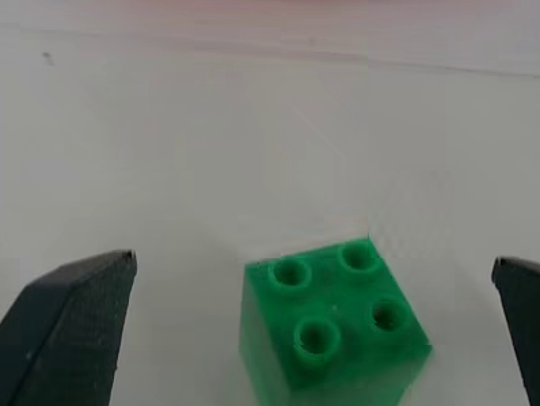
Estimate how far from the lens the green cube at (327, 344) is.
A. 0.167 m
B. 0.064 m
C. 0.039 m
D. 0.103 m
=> D
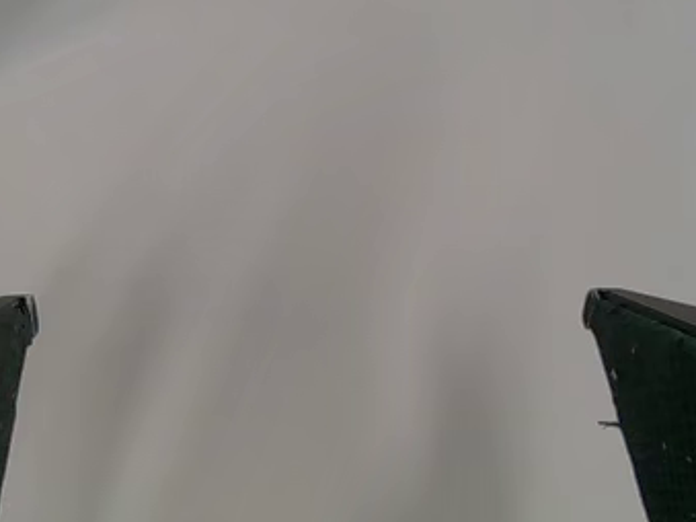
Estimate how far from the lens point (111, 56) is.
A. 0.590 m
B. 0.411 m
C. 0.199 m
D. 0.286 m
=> D
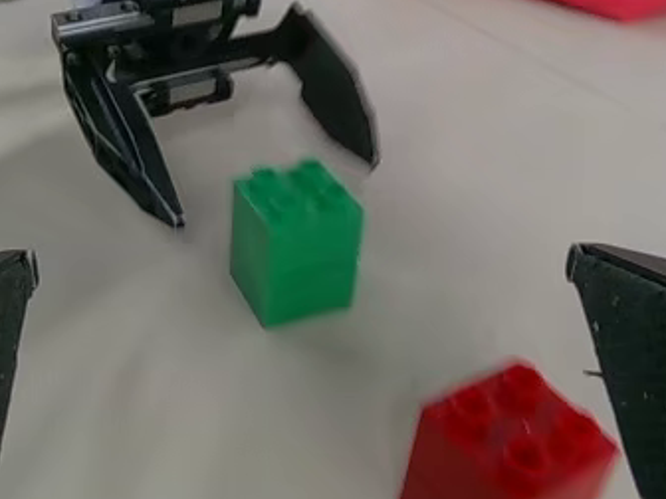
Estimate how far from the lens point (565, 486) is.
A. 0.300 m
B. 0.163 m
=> B
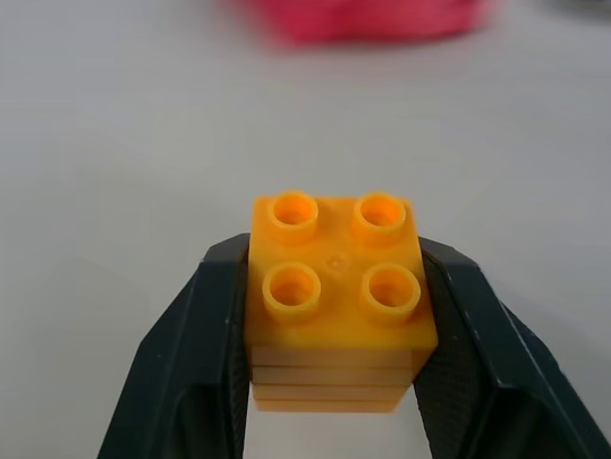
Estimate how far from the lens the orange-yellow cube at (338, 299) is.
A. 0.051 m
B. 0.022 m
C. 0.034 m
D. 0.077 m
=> D
